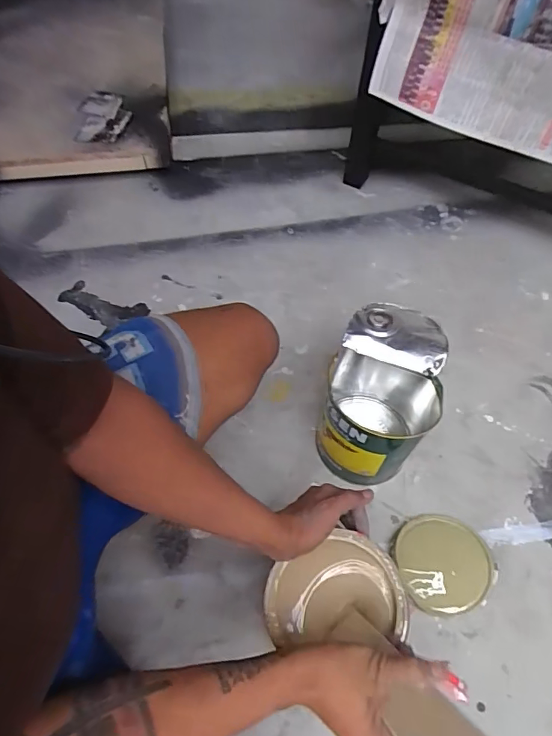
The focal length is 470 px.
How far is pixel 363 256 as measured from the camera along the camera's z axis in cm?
105.8

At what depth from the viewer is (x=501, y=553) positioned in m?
0.76

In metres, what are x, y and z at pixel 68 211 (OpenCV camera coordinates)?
(-0.468, -0.353, 1.072)

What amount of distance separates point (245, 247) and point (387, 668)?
2.808 ft

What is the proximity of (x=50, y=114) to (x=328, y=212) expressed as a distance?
69.3cm

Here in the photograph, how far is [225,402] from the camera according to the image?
0.67m

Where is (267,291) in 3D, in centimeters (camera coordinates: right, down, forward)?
(-1.7, -16.3, 101.1)

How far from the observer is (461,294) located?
40.05 inches

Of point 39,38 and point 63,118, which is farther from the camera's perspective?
point 39,38

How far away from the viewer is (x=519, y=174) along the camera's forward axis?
118.8 cm

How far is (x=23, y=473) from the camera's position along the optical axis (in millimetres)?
337

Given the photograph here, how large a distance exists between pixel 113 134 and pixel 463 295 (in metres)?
0.87

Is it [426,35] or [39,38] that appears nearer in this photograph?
[426,35]

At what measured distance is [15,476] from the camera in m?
0.33

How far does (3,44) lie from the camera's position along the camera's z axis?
4.133 feet

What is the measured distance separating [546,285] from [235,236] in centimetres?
69.2

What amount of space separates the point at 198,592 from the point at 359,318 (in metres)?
0.49

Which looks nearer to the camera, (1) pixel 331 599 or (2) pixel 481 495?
(1) pixel 331 599

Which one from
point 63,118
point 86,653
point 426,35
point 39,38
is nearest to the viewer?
point 86,653

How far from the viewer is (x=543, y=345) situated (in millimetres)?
958

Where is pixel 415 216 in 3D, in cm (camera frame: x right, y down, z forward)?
(32.9, -35.9, 112.1)

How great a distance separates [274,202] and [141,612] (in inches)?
35.59

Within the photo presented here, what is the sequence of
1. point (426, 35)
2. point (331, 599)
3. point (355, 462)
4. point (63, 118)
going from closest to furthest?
point (331, 599) → point (355, 462) → point (426, 35) → point (63, 118)
